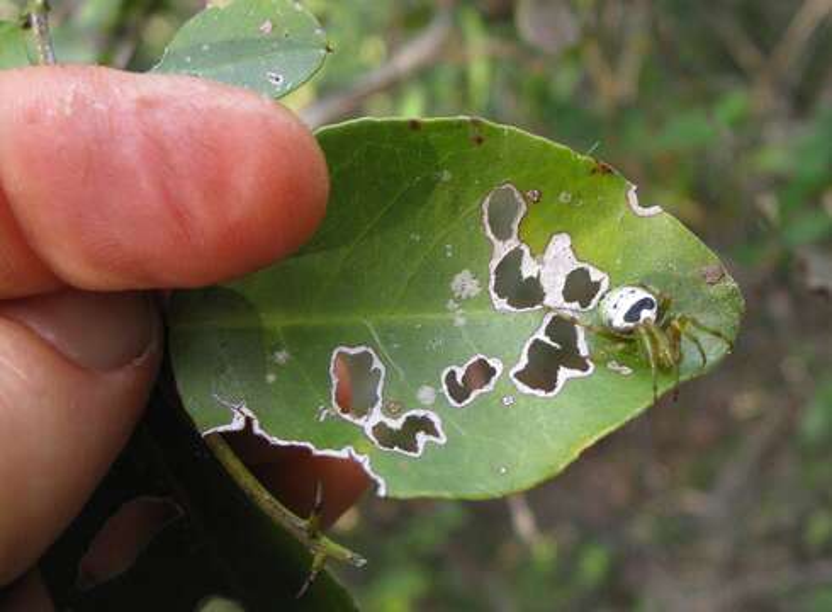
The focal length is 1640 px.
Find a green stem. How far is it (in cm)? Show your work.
Position in the image: (277, 507)
Endpoints: (206, 442), (359, 566)
Span in the image = √((359 - 206)² + (566 - 442)²) = 197 px
Actual span ≈ 1.5 cm
Distance = focal length · actual span / span in the image = 1640 · 1.5 / 197 = 12.5 cm
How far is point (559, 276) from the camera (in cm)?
13.1
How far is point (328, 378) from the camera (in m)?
0.13
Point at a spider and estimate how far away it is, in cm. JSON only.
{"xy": [651, 328], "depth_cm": 12.6}
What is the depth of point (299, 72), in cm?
13.1
